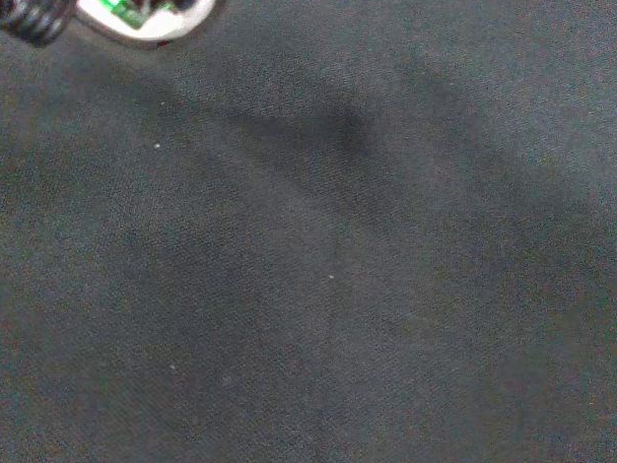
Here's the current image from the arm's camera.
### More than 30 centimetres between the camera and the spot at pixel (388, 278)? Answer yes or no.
No.

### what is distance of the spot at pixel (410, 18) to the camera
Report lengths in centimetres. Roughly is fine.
20 centimetres.

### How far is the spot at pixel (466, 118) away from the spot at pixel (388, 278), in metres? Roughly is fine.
0.06 metres.

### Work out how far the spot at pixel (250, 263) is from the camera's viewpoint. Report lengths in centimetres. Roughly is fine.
15 centimetres.

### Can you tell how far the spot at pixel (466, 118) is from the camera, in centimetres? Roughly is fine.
19 centimetres.

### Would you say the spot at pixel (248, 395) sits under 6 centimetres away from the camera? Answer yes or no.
No.

